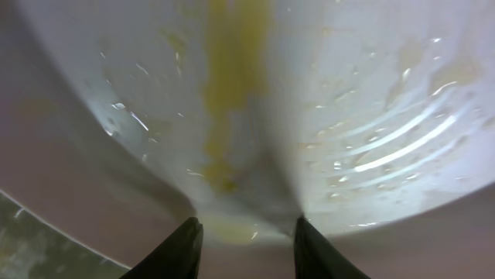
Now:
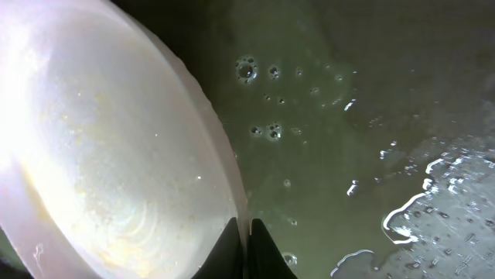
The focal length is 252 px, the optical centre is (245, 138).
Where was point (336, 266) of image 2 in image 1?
out of view
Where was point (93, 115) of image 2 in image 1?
out of view
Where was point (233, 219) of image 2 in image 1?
on the gripper
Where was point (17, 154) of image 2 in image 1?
out of view
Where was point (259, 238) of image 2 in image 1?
on the gripper
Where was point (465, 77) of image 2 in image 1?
out of view
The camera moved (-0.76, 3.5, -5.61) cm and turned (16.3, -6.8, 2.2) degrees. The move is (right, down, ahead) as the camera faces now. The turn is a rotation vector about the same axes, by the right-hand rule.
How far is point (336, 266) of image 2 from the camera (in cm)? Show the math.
Same point in image 1: out of view, so can't triangulate
Estimated depth ≈ 15.2 cm
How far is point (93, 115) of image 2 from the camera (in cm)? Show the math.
Same point in image 1: out of view, so can't triangulate
Estimated depth ≈ 13.9 cm
